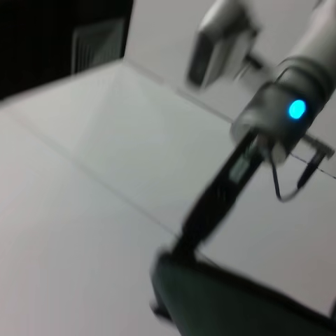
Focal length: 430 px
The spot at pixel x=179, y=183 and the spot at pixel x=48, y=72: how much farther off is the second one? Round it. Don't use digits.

one hundred thirty centimetres

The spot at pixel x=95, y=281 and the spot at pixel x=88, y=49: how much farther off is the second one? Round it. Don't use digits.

one hundred sixty-five centimetres

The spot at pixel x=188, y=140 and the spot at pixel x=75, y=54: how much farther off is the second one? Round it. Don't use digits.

one hundred thirty-two centimetres

